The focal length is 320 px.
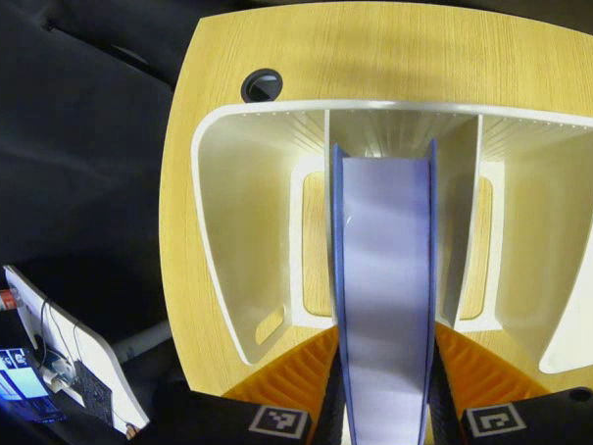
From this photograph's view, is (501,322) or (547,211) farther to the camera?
(501,322)

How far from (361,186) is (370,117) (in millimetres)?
77

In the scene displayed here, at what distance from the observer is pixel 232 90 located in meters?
0.41

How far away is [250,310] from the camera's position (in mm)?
291

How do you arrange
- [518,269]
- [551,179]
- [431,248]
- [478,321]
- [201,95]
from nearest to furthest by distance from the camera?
[431,248]
[551,179]
[518,269]
[478,321]
[201,95]

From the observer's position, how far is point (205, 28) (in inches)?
16.65

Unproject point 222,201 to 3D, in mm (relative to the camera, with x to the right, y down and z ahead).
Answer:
(-59, -17, 241)

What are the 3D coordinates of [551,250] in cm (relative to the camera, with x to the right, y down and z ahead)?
(20.0, 3.1, 19.0)

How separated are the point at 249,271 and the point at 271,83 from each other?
0.28m

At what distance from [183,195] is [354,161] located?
38.7 cm

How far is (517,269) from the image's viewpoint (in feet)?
0.86

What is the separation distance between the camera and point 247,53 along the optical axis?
40.1cm

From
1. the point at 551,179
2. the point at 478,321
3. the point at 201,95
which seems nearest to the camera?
the point at 551,179

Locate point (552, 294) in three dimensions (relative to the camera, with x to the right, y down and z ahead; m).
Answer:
(0.195, 0.072, 0.181)

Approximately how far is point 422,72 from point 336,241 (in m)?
0.33

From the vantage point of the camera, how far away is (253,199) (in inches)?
11.63

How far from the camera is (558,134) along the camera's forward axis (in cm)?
14.7

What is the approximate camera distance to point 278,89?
1.276 feet

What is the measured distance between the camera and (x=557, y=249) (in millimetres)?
179

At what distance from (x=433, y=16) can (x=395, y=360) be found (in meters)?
0.45

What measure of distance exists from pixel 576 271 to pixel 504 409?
16.0cm

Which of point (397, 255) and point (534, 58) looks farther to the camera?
point (534, 58)

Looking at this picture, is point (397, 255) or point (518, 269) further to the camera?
point (518, 269)
